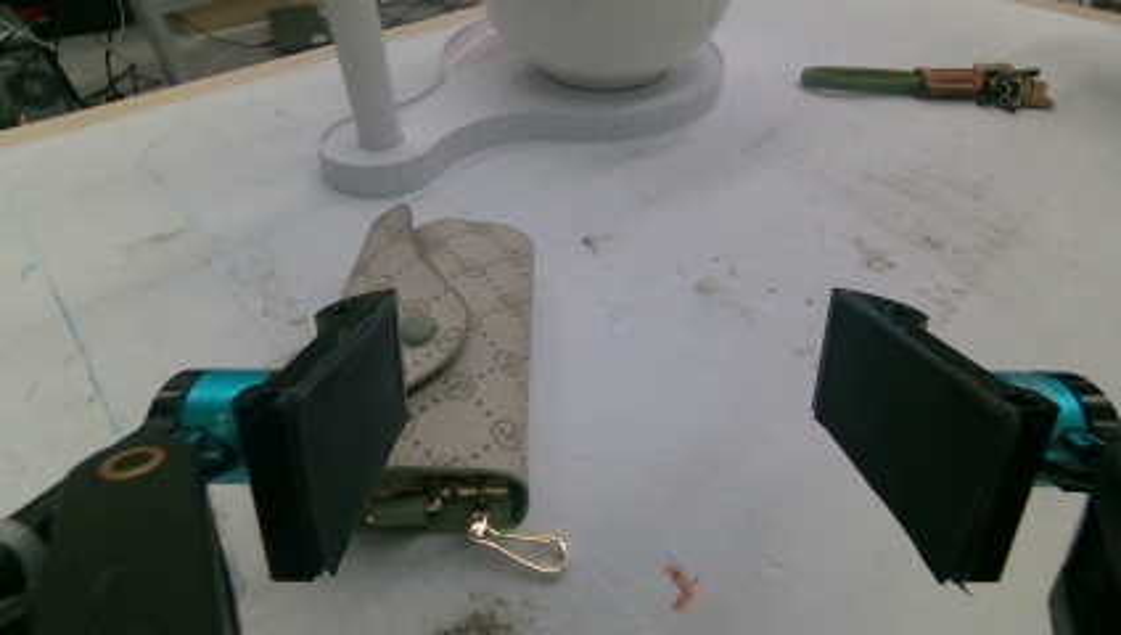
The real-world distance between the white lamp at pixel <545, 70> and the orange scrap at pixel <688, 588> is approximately 26 cm.
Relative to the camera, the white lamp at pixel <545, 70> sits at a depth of 30 cm.
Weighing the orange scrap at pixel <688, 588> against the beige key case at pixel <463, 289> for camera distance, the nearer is the orange scrap.
